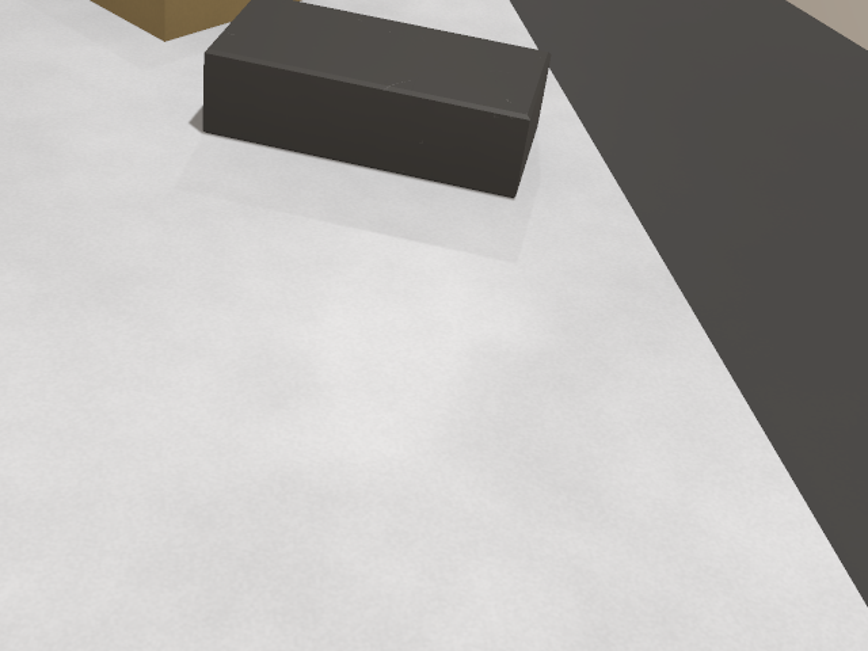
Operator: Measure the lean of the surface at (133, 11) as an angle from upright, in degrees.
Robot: 0
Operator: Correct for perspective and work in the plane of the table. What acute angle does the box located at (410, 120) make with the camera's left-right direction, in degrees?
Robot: 12
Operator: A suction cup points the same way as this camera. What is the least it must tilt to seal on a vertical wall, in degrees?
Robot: 36
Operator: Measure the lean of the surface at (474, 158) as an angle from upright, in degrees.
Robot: 0
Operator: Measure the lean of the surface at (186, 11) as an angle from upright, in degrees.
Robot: 0
